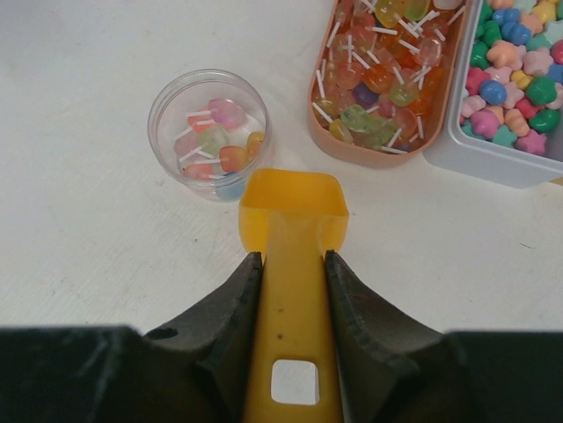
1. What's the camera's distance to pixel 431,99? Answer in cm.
30.3 cm, roughly.
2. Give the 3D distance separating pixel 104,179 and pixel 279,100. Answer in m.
~0.159 m
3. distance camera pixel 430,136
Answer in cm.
I'd say 28.1 cm.
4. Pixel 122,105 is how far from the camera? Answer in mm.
Looks like 328 mm.
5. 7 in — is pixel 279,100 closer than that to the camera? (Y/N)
N
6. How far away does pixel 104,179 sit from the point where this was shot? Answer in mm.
About 318 mm from the camera.
